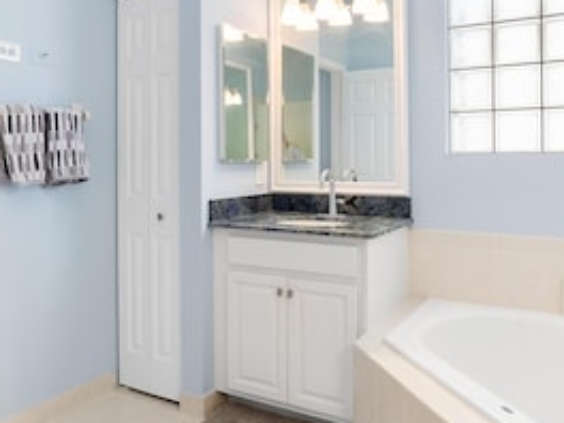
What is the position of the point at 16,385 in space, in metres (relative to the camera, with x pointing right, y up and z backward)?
(-1.12, -0.72, -2.38)

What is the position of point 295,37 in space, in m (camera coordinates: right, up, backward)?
(0.08, 0.97, -2.91)

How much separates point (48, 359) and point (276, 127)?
5.18 ft

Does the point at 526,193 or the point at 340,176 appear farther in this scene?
the point at 340,176

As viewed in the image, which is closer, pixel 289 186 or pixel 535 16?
pixel 535 16

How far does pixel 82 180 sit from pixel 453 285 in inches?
70.4

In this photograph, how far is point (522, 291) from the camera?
2.41 meters

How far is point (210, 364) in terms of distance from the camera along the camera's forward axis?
8.55 ft

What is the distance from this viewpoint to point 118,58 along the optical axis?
2715mm

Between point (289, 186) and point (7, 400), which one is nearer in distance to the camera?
point (7, 400)

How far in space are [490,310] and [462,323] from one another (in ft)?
0.57

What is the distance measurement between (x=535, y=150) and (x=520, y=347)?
850 mm

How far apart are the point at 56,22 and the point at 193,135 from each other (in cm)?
81

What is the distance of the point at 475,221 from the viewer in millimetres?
2516

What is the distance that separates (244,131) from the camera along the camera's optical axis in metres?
2.73

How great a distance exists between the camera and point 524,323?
2.26 metres

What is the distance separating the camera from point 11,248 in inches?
91.5

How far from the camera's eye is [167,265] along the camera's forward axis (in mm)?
2652

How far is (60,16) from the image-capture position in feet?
7.96

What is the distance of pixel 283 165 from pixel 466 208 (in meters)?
0.99

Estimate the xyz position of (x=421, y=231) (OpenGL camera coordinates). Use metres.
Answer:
(0.67, -0.08, -2.63)
